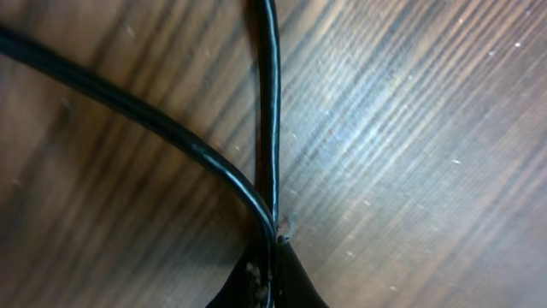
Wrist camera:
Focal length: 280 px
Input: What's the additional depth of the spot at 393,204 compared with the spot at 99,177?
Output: 3.5 centimeters.
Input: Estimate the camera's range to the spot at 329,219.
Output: 10.1 centimeters.
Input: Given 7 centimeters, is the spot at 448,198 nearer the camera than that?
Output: No.
